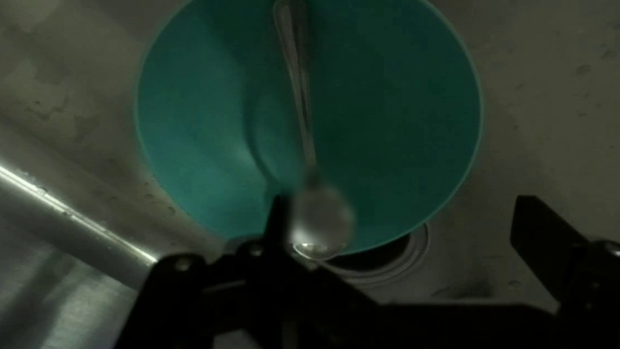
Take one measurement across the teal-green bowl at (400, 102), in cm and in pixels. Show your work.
Real size ≈ 16.4 cm
Edges: (139, 82), (482, 125)
Size in pixels = √((482 − 139)² + (125 − 82)²) = 346 px
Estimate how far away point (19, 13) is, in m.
0.243
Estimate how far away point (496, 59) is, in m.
0.247
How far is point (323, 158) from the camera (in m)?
0.289
